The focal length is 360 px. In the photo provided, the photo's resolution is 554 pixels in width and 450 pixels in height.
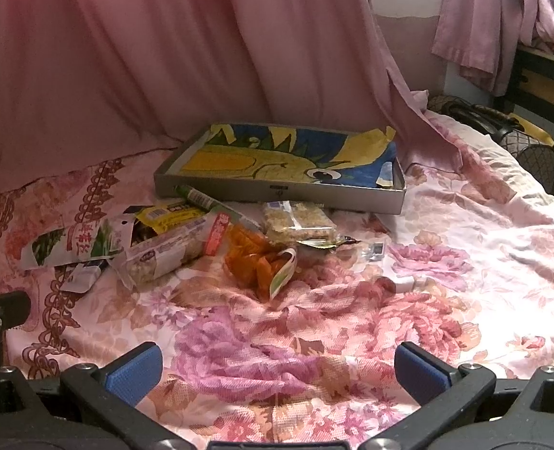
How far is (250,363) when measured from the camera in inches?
11.29

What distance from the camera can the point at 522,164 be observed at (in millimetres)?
590

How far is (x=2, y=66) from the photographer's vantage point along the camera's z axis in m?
0.494

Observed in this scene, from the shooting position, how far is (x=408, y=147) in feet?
2.115

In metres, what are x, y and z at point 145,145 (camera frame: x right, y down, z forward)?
(-0.254, -0.159, 0.656)

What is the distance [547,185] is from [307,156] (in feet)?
1.816

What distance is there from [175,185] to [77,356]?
11.27 inches

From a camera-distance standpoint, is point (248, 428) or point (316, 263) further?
point (316, 263)

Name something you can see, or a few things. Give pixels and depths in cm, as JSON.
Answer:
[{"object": "bed", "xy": [442, 264], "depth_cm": 41.7}]

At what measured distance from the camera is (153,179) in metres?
0.546

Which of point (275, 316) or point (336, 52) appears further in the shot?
point (336, 52)

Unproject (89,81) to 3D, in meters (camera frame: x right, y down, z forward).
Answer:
(-0.385, -0.305, 0.628)

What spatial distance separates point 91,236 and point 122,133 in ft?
1.177

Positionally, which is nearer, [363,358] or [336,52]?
[363,358]

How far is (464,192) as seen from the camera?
53.5 cm

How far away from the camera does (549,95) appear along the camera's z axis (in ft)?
2.332

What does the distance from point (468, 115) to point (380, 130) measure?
267 mm

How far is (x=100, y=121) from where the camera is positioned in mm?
657
